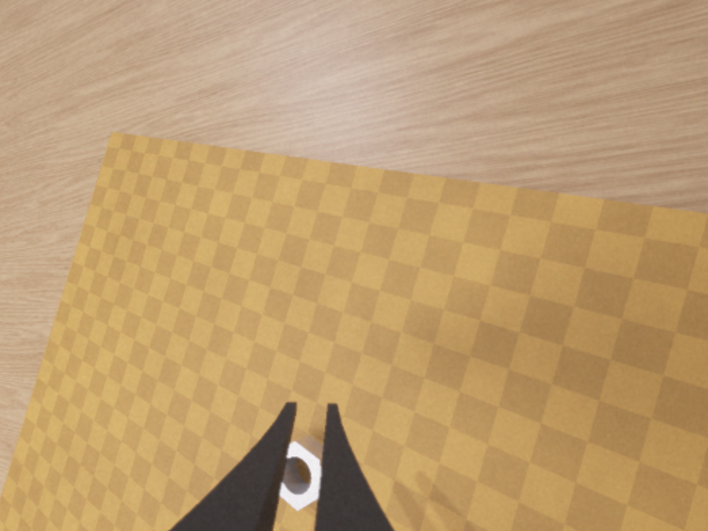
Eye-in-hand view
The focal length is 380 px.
Tell me which way, left or right, the TCP should go for the nut.
[A] left
[B] right
A
Please report the left/right offset of the surface at x=651, y=107 from the gripper.
[A] right: 13cm
[B] left: 13cm
A
From the tips of the fingers, how far forward along the approach axis is the nut?
[A] 2cm
[B] 4cm
B
How much do the fingers need to go left or right to get in line with the surface at x=183, y=60?
[A] right: 11cm
[B] left: 11cm
B
Check: the surface at x=424, y=411 lies to the left of the end effector?
[A] No
[B] Yes
A
The surface at x=183, y=60 — how far ahead of the fingertips along the approach axis?
[A] 16cm
[B] 4cm
[C] 8cm
A
Using the camera on my hand, how far up or down is the nut from where I point?
[A] up: 6cm
[B] down: 6cm
B
